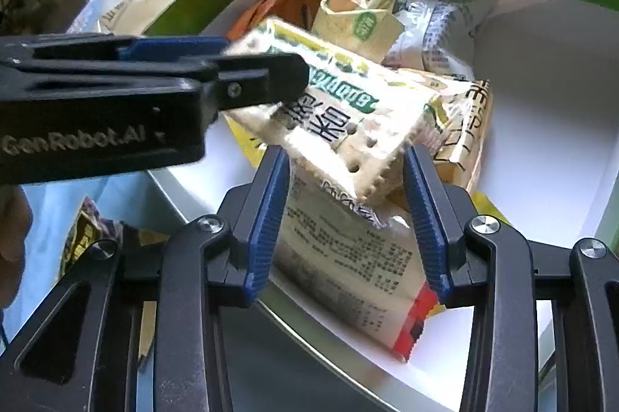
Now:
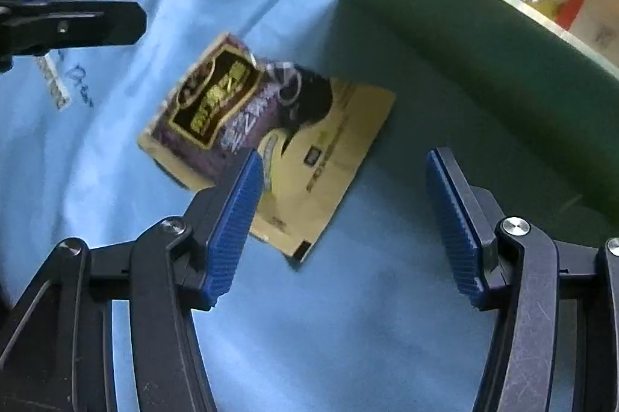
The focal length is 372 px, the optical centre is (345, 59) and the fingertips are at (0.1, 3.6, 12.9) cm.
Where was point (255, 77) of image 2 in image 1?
[98, 235]
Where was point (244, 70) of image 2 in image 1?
[92, 230]
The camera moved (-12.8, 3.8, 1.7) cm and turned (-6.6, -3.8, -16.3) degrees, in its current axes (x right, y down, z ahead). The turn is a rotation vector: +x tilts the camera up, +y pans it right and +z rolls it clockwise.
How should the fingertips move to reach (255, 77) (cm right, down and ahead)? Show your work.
Match in image 1: (98, 235)
Lens distortion: too large to triangulate
Estimated depth ≈ 19.0 cm
Right of the camera = (x - centre x) · depth / focal length = (255 - 345) · 19.0 / 372 = -4.6 cm
Down from the camera = (y - centre y) · depth / focal length = (77 - 59) · 19.0 / 372 = 0.9 cm
Offset = (right, down, depth) - fingertips = (-4.6, 0.9, 19.0) - (0.1, 3.6, 12.9) = (-4.7, -2.7, 6.1) cm
Between the fingers? no
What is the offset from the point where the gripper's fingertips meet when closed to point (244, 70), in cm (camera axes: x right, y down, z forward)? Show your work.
Match in image 1: (92, 230)
Lens distortion: too large to triangulate
Estimated depth ≈ 19.4 cm
Right of the camera = (x - centre x) · depth / focal length = (244 - 345) · 19.4 / 372 = -5.3 cm
Down from the camera = (y - centre y) · depth / focal length = (70 - 59) · 19.4 / 372 = 0.6 cm
Offset = (right, down, depth) - fingertips = (-5.3, 0.6, 19.4) - (0.1, 3.6, 12.9) = (-5.4, -3.0, 6.5) cm
Between the fingers? no
